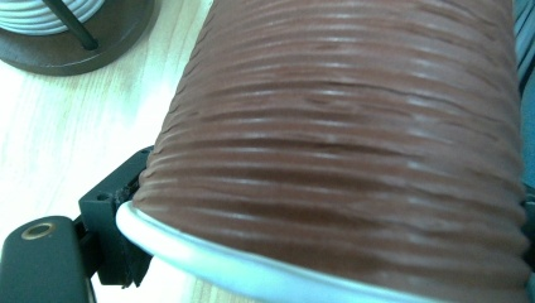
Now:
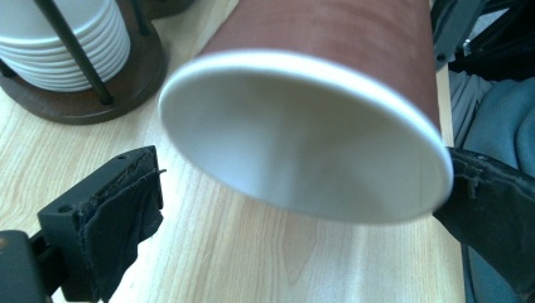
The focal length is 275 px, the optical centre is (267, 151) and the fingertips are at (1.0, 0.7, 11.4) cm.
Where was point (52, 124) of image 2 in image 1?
[32, 75]
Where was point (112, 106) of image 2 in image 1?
[98, 51]
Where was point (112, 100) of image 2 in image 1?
[97, 43]
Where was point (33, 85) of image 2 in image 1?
[1, 27]
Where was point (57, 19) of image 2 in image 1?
out of view
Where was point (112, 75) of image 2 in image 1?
[92, 12]
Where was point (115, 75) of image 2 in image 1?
[95, 11]
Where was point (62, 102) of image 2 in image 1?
[37, 49]
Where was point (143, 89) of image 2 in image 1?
[132, 28]
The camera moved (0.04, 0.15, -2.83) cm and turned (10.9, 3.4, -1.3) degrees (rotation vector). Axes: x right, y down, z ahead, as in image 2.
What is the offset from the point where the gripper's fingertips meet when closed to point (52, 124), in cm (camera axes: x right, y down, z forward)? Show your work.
In image 1: (32, 75)
Lens distortion: small
With the camera's turn undone = (32, 75) rotated by (-10.9, -3.4, 1.3) degrees = (13, 121)
Disparity in x = 13 - 52 = -39 px
Pixels from centre = 13 - 267 = -254 px
Depth = (focal length * move right - pixels from centre * move ahead) / disparity = (275 * 0.04 - (-254) * (-2.83)) / (-39) = (11 - 718.82) / (-39) = -707.82 / (-39) = 18.1 cm
Right of the camera ~ -14.3 cm
Down from the camera ~ -1.8 cm
From the fingertips = (right, down, depth) - fingertips = (-14.3, -1.8, 18.1) - (1.0, 0.7, 11.4) = (-15.3, -2.5, 6.7) cm
Is that point where the fingertips would close? no
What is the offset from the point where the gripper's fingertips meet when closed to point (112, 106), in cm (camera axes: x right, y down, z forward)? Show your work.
In image 1: (98, 51)
Lens distortion: small
With the camera's turn undone = (98, 51) rotated by (-10.9, -3.4, 1.3) degrees = (86, 101)
Disparity in x = 86 - 112 = -26 px
Pixels from centre = 86 - 267 = -181 px
Depth = (focal length * move right - pixels from centre * move ahead) / disparity = (275 * 0.04 - (-181) * (-2.83)) / (-26) = (11 - 512.23) / (-26) = -501.23 / (-26) = 19.3 cm
Right of the camera = (x - centre x) * depth / focal length = (112 - 267) * 19.3 / 275 = -10.9 cm
Down from the camera = (y - centre y) * depth / focal length = (106 - 151) * 19.3 / 275 = -3.2 cm
From the fingertips = (right, down, depth) - fingertips = (-10.9, -3.2, 19.3) - (1.0, 0.7, 11.4) = (-11.9, -3.9, 7.9) cm
Is that point where the fingertips would close? no
